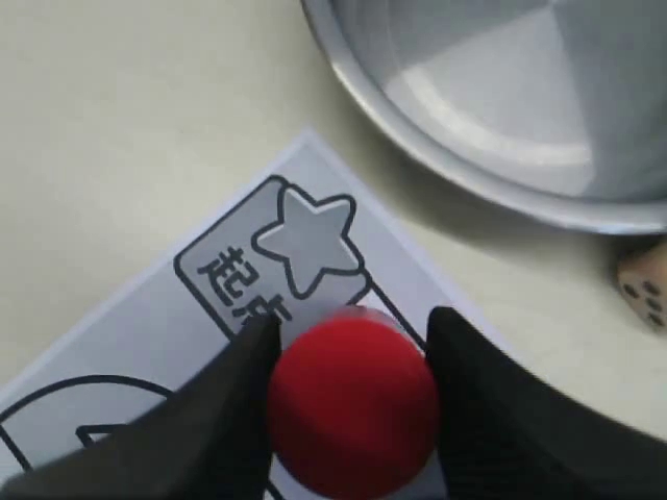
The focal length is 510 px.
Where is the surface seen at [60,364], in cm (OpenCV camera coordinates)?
(-9.1, 4.5, 17.3)

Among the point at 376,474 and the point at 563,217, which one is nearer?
the point at 376,474

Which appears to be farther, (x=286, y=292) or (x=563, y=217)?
(x=286, y=292)

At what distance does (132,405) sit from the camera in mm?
171

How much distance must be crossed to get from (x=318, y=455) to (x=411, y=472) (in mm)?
17

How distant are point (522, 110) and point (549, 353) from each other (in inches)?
3.32

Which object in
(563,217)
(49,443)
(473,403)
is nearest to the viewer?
(473,403)

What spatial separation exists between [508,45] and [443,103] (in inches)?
1.29

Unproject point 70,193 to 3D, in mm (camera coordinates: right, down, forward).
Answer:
(-93, -13, 183)

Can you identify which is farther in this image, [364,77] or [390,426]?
[364,77]

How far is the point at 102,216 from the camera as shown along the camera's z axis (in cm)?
18.2

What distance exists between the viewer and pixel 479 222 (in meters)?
0.179

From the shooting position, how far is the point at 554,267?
17.5 cm

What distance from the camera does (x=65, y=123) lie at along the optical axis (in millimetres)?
188

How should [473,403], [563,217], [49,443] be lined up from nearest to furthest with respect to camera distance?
1. [473,403]
2. [563,217]
3. [49,443]

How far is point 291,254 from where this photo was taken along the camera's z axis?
17.8 centimetres

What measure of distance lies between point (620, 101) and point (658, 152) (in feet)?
0.072

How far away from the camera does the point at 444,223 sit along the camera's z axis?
0.586 ft

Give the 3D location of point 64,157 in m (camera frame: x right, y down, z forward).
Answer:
(-0.096, -0.026, 0.185)

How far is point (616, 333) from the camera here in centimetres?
17.1

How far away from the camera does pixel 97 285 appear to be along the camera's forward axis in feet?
0.583

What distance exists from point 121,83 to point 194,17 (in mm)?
37

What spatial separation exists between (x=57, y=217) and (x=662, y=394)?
21.2 centimetres
